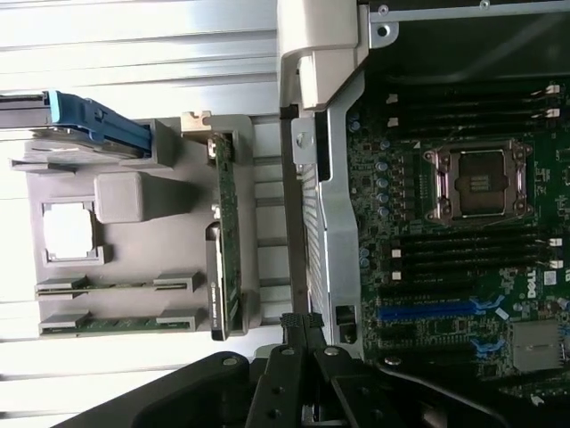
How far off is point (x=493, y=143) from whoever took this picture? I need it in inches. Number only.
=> 12.6
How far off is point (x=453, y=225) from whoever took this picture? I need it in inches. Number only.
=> 12.8
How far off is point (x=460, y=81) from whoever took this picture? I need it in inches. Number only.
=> 12.4
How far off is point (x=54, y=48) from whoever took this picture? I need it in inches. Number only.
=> 13.0
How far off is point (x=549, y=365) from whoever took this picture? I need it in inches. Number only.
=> 13.0
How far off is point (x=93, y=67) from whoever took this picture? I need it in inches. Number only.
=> 13.1
